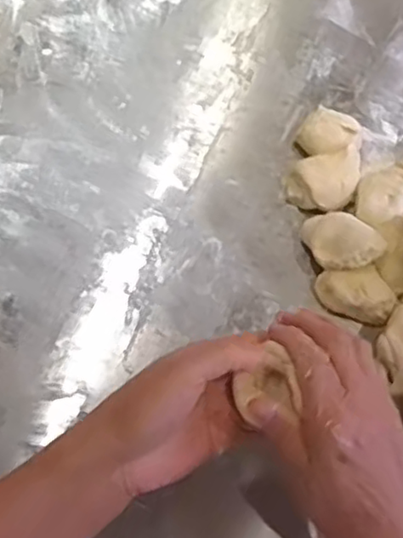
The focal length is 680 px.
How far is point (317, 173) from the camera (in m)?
0.603
